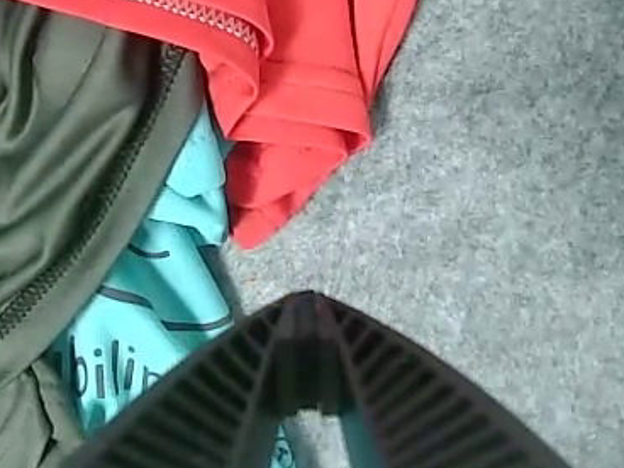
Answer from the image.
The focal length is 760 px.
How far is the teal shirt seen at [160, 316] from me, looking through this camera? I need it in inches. Depth: 9.9 in.
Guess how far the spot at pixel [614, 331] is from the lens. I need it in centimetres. Roughly 24.7 cm from the viewpoint.
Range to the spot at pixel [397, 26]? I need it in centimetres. 23.4 cm or so.
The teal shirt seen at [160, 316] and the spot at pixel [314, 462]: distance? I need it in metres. Roughly 0.073 m.
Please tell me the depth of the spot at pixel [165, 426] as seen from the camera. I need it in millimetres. It's about 99 mm away.
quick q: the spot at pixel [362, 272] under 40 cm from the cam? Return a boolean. True
